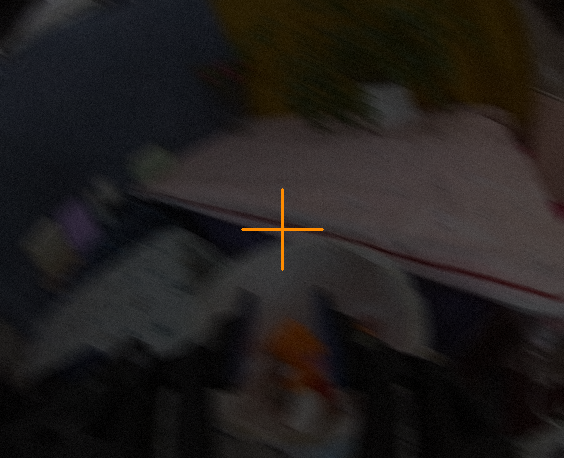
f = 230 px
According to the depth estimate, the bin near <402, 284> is 8.1 inches from the camera.
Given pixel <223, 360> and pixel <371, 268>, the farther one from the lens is pixel <371, 268>.
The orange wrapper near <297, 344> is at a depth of 14.2 inches.
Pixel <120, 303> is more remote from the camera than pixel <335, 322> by 9.7 inches.
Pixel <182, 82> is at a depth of 35.9 inches.
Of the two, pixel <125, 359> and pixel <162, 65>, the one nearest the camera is pixel <125, 359>.
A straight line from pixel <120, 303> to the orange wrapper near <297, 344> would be 13.2 inches long.
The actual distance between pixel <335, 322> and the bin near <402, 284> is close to 6.1 inches.
